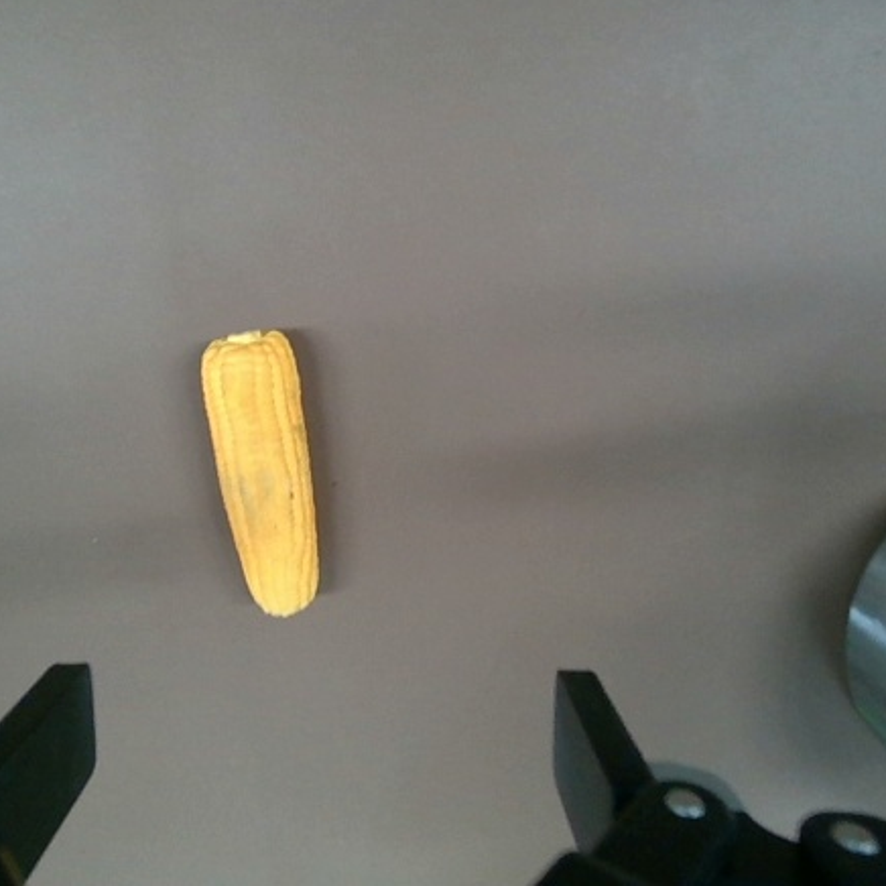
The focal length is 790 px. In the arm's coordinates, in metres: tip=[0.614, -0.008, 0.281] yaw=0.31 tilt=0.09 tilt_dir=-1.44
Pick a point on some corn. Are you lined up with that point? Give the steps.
Corn: pixel (248, 368)
Spot straight below the gripper: (366, 404)
Error right in the picture ≈ -0.057 m
Error up in the picture ≈ 0.029 m
Picture right, in the arm's axes = (cos(yaw), sin(yaw)) = (cos(0.31), sin(0.31)) = (0.952, 0.305)
Picture up, in the arm's axes = (-sin(yaw), cos(yaw)) = (-0.305, 0.952)
Move = error right · picture right + error up · picture up = -0.057 · (0.952, 0.305) + 0.029 · (-0.305, 0.952) = (-0.063, 0.010) m
New position = tip + move = (0.614, -0.008) + (-0.063, 0.010) = (0.551, 0.002) m
Distance to move = √((-0.063)² + 0.010²) = 0.064 m
Lined up (within 0.02 m)? 0.064 ≥ 0.02, so no
